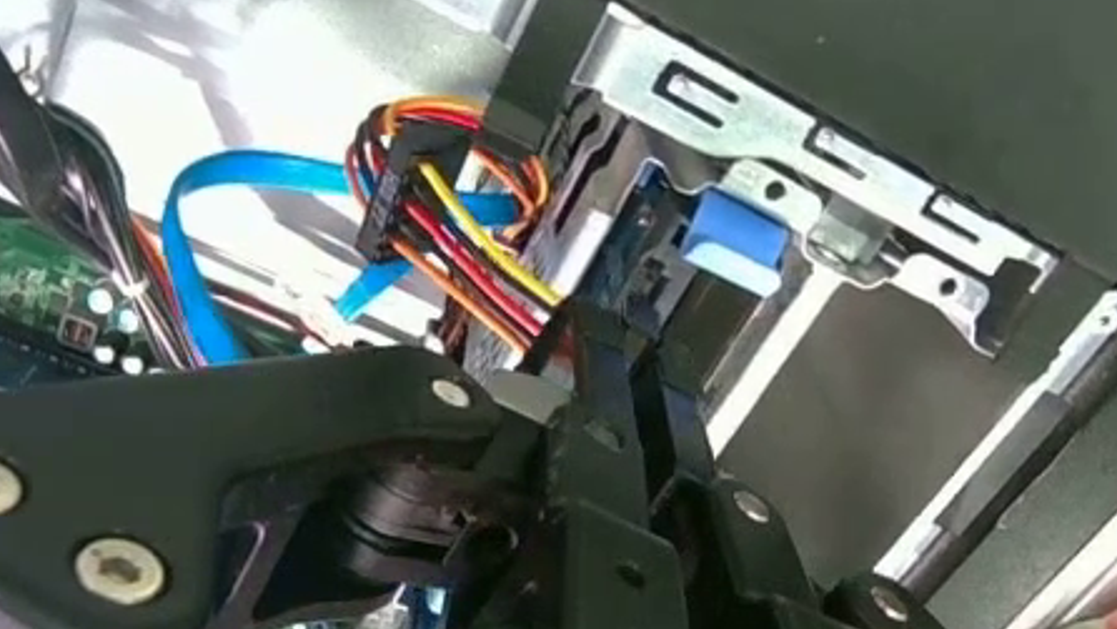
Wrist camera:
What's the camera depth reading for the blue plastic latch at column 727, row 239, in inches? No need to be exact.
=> Around 6 inches
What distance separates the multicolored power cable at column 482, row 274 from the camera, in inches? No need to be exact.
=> Around 7 inches
